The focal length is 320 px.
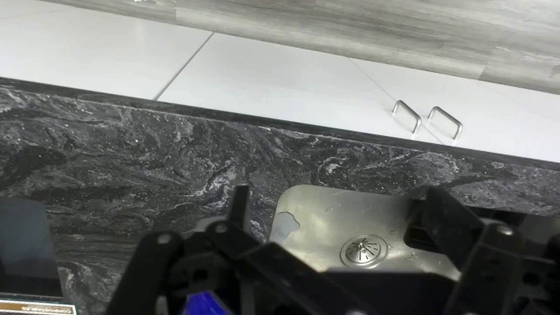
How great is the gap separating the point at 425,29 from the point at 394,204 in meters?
0.813

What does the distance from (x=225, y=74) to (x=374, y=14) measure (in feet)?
2.492

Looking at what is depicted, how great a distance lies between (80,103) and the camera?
1.386 ft

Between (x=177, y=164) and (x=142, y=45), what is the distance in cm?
44.1

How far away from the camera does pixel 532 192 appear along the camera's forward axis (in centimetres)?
54.5

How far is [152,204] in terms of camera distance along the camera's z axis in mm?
518

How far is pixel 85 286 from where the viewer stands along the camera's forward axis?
605 millimetres

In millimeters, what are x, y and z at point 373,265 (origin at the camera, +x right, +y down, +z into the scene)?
(242, 275, 829)

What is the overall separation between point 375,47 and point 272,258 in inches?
50.19

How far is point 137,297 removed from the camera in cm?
8.3

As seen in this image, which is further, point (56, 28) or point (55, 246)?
point (56, 28)

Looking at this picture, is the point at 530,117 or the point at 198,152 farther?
the point at 530,117

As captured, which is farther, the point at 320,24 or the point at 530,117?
the point at 320,24

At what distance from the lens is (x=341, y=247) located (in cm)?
79.4

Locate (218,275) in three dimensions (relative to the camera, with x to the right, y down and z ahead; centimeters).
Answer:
(-2.2, 4.2, 11.7)

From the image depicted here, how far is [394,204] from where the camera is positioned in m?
0.728

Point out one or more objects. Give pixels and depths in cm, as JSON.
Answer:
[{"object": "round drain", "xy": [363, 250], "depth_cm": 80.6}]

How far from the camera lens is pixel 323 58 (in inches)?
41.64
